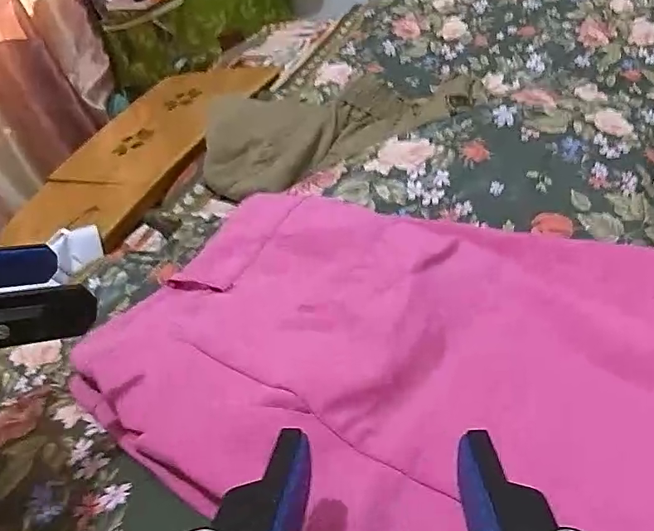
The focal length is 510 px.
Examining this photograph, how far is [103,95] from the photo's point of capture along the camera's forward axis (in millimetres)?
1723

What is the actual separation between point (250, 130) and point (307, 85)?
0.424ft

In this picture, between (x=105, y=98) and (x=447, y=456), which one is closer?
(x=447, y=456)

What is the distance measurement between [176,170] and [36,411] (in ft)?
1.766

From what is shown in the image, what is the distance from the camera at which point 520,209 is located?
328 millimetres

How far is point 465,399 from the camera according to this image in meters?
0.195

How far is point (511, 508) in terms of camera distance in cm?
8.1

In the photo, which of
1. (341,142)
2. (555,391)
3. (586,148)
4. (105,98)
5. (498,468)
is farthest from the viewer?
(105,98)

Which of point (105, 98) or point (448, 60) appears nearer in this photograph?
point (448, 60)

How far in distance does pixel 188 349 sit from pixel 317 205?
0.473 ft

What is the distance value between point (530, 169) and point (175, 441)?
296 millimetres

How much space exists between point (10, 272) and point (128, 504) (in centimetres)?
12.2

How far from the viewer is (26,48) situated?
146.9 centimetres

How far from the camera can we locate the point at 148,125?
864 mm

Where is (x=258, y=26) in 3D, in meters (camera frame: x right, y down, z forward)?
(-0.251, -0.828, 1.625)

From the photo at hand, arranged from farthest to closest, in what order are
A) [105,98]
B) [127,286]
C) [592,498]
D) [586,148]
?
1. [105,98]
2. [127,286]
3. [586,148]
4. [592,498]

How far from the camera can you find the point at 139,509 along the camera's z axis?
0.160 m

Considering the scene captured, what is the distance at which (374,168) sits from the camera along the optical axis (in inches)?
15.11

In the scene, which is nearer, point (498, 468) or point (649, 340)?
point (498, 468)

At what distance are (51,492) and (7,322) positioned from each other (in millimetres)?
81

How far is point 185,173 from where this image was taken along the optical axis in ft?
2.426

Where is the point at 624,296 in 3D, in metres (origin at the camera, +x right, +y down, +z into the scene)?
(0.149, 0.013, 0.227)

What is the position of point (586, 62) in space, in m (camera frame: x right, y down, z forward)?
(0.313, -0.263, 0.545)
